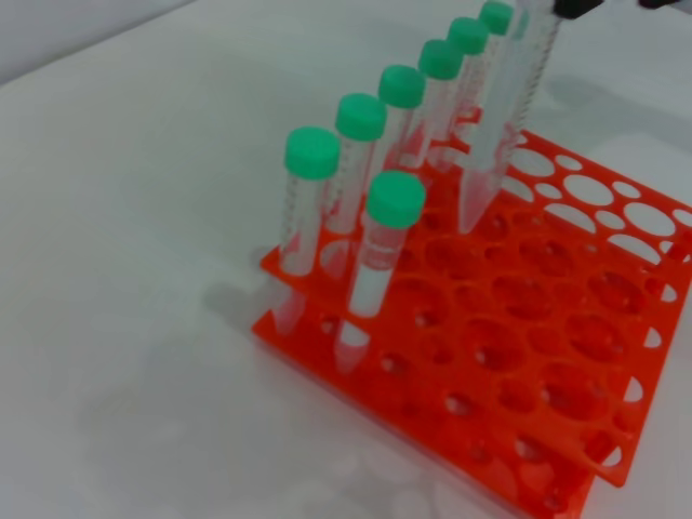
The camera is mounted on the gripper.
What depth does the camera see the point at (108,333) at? 30.4 centimeters.
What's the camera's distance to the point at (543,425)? I'd say 25.5 centimeters.
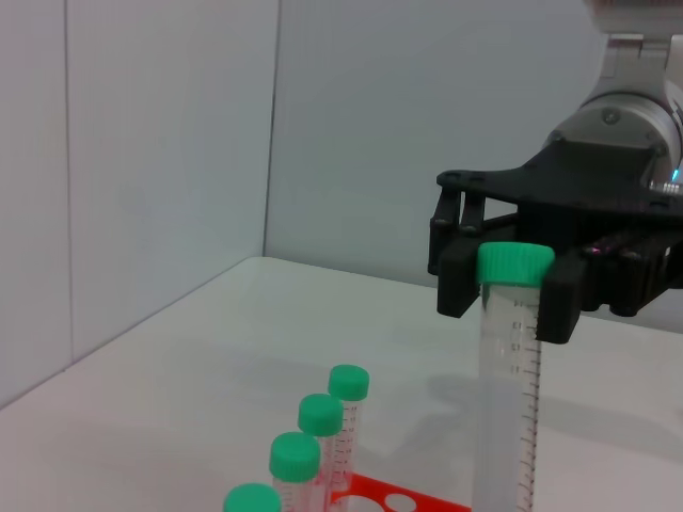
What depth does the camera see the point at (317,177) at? 86.2 centimeters.
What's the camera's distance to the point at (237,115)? I'd say 74.9 centimeters.
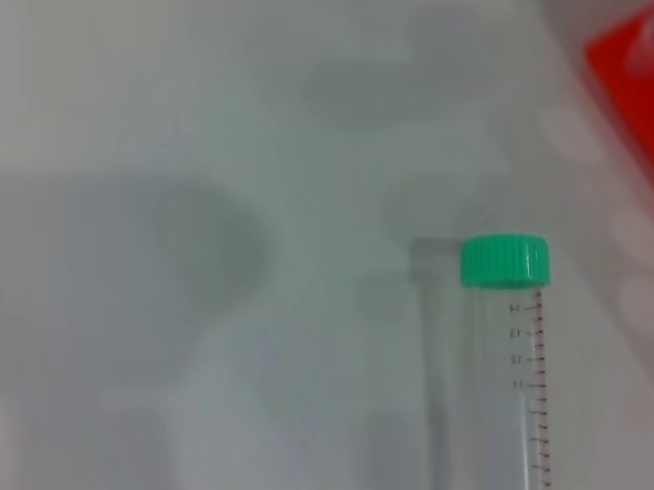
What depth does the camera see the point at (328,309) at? 18.8 centimeters.
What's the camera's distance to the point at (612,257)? I'd say 21.7 centimeters.
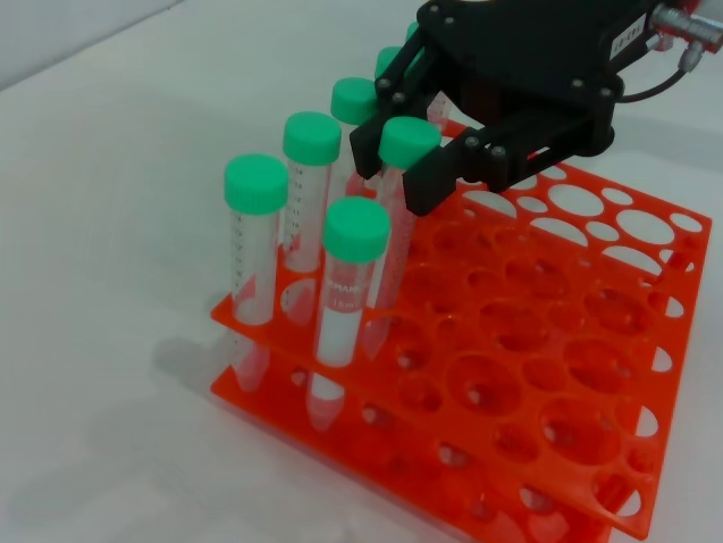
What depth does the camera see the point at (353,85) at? 27.2 centimeters.
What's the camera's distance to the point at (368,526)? I'd say 25.8 centimeters.
